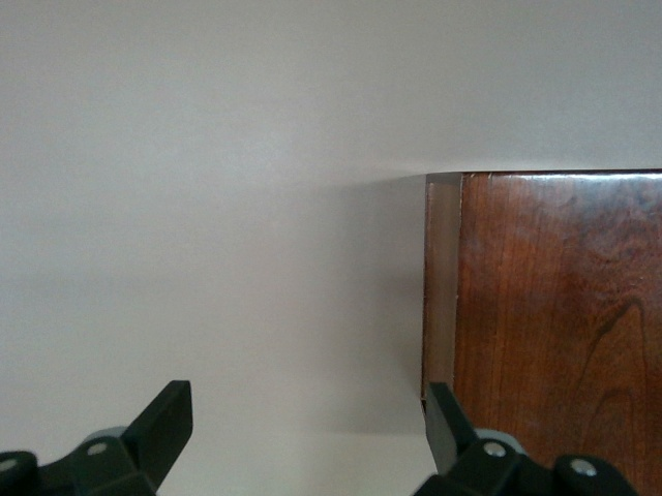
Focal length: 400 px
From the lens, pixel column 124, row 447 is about 11.4 cm away.
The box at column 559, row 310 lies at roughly 36.5 cm from the camera.
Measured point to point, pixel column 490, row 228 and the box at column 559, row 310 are 10.0 cm apart.
